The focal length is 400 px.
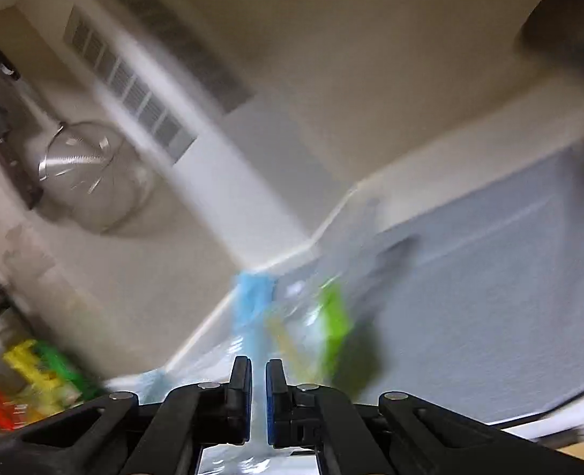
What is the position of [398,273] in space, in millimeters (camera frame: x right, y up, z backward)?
(109, -35, -398)

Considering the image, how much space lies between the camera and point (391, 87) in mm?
521

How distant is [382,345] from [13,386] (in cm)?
73.1

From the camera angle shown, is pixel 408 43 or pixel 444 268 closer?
pixel 444 268

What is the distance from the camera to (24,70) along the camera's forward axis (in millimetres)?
507

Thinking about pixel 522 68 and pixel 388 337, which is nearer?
pixel 388 337

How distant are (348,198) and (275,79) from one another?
220 mm

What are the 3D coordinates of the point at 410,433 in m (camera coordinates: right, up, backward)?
(0.024, -0.038, -0.070)

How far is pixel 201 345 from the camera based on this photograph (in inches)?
21.47

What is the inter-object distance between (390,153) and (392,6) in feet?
0.72

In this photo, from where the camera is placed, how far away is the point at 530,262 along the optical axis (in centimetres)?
26.3

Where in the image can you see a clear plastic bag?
(300, 322)

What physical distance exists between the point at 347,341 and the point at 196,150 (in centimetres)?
34.8

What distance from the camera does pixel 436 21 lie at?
43.3cm

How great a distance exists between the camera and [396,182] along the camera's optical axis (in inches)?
23.19

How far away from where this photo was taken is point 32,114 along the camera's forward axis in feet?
1.61

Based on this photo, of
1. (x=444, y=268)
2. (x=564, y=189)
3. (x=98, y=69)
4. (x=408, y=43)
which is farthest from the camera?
(x=98, y=69)

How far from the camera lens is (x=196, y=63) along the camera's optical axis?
1.785ft
